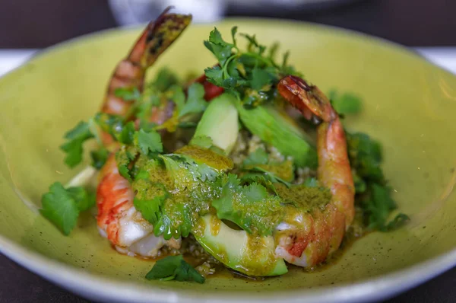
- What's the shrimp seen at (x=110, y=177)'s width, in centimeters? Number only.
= 3.0
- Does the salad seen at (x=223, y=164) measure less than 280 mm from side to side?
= Yes.
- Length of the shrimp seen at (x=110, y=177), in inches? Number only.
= 4.6
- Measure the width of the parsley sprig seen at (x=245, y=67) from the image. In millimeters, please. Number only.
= 39
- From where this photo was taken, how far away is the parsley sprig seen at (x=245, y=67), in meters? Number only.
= 0.349
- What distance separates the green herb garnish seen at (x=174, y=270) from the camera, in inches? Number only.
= 11.9
